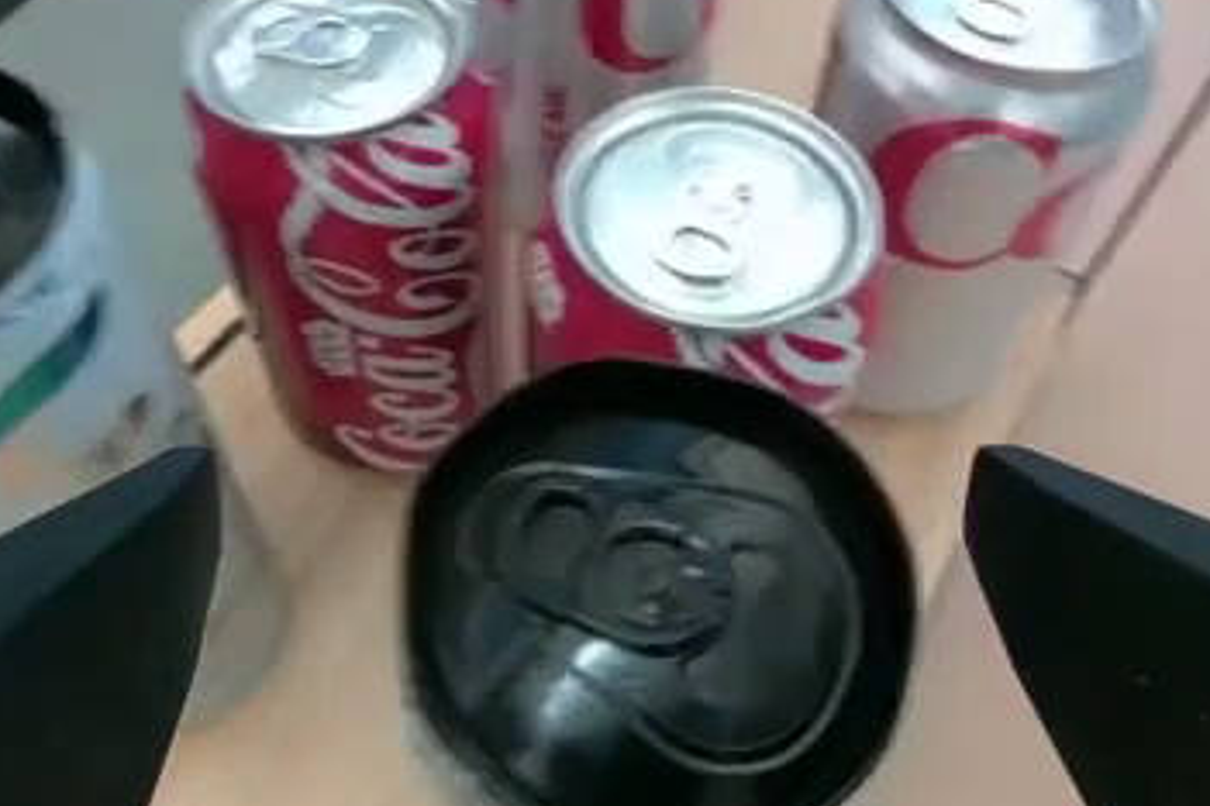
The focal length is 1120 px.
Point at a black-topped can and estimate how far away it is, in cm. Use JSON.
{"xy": [653, 576], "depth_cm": 11.9}
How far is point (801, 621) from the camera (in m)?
0.12
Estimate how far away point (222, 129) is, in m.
0.21
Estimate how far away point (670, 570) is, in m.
0.12
